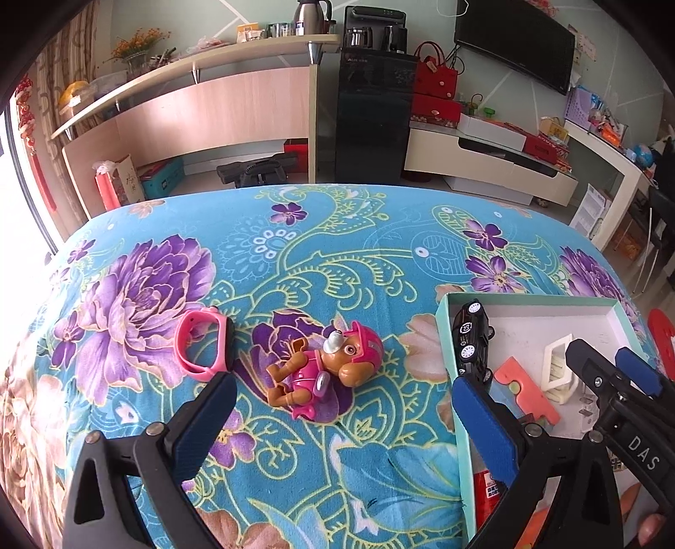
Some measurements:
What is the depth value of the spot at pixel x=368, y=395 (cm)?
17.0cm.
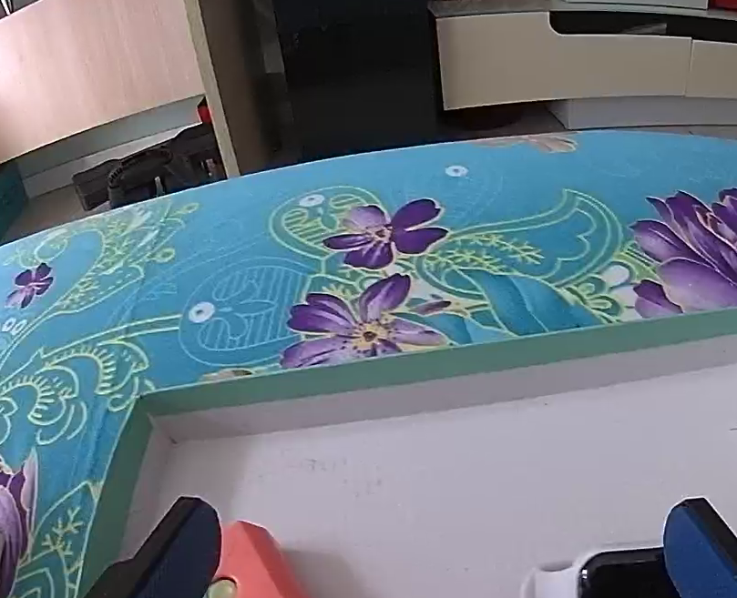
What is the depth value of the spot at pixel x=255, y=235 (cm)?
32.5cm.
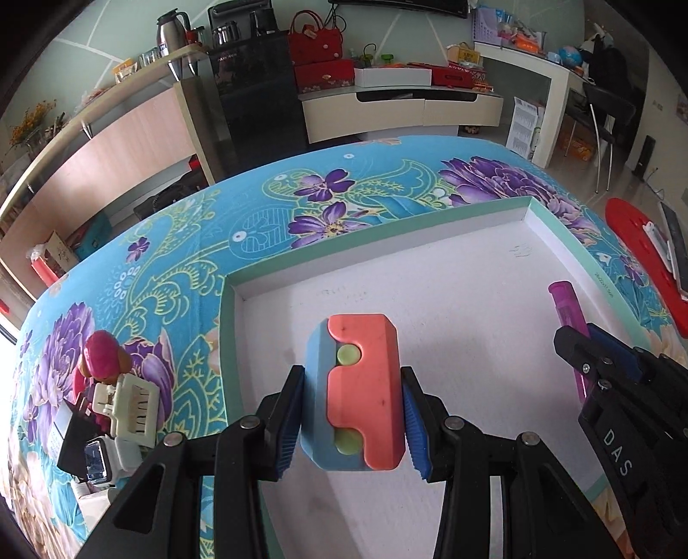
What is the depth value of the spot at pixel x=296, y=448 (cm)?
13.3cm.
